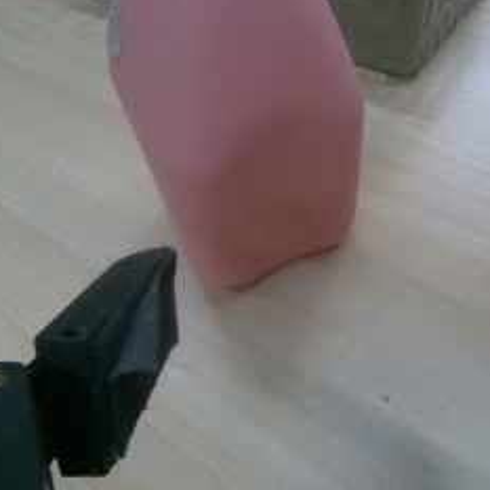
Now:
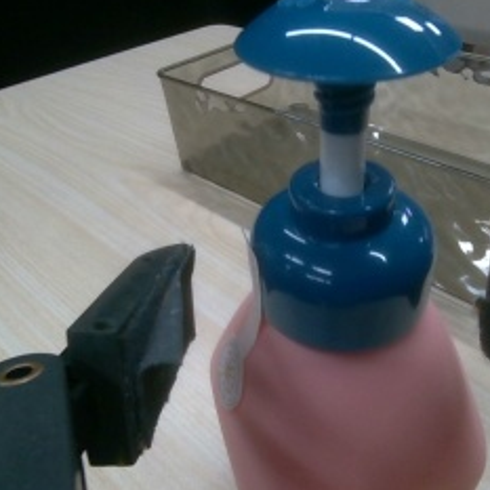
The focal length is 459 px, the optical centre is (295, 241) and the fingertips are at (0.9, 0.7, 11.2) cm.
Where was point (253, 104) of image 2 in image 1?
out of view
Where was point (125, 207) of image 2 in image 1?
[34, 30]
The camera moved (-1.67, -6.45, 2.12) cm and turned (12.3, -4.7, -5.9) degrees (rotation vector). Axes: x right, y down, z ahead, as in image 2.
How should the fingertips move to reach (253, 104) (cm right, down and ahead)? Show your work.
Same point in image 1: out of view, so can't triangulate
Depth by eye ≈ 26.5 cm
Right of the camera = (x - centre x) · depth / focal length = (253 - 295) · 26.5 / 459 = -2.4 cm
Down from the camera = (y - centre y) · depth / focal length = (104 - 241) · 26.5 / 459 = -7.9 cm
From the fingertips = (right, down, depth) - fingertips = (-2.4, -7.9, 26.5) - (0.9, 0.7, 11.2) = (-3.3, -8.6, 15.3) cm
Between the fingers? no
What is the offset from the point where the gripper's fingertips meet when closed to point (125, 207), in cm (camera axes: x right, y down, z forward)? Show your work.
Same point in image 1: (34, 30)
Lens distortion: small
With the camera's turn undone = (34, 30) rotated by (-12.3, 4.7, 5.9) degrees = (114, 125)
Parallax in y = 125 - 207 = -82 px
Pixels from centre = 125 - 241 = -116 px
Depth = (focal length · move down - pixels from centre · move ahead) / parallax = (459 · (-6.45) - (-116) · 2.12) / (-82) = (-2960.55 - (-245.92)) / (-82) = -2714.63 / (-82) = 33.1 cm
Right of the camera = (x - centre x) · depth / focal length = (125 - 295) · 33.1 / 459 = -12.3 cm
Down from the camera = (y - centre y) · depth / focal length = (207 - 241) · 33.1 / 459 = -2.5 cm
From the fingertips = (right, down, depth) - fingertips = (-12.3, -2.5, 33.1) - (0.9, 0.7, 11.2) = (-13.2, -3.2, 21.9) cm
Between the fingers? no
